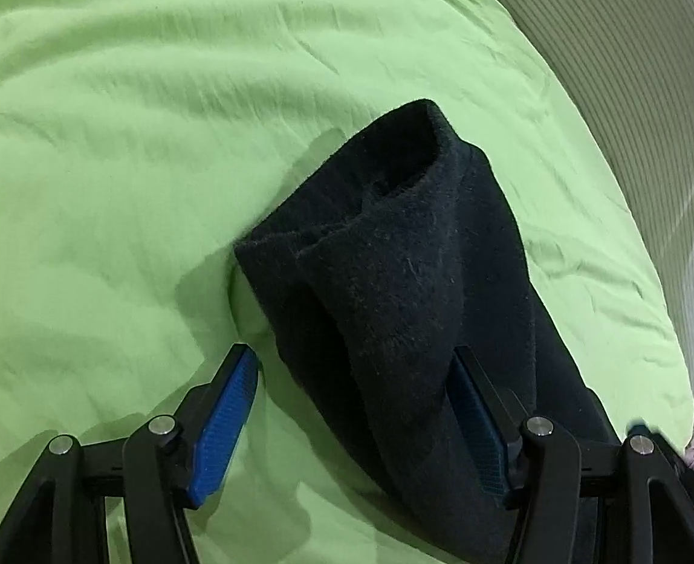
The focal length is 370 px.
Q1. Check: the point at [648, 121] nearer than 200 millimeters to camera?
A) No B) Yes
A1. A) No

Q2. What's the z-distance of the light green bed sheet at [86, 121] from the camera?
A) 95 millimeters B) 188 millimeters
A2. A) 95 millimeters

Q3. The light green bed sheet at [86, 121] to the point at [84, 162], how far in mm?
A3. 15 millimeters

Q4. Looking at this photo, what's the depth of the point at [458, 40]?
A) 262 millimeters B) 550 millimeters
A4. A) 262 millimeters

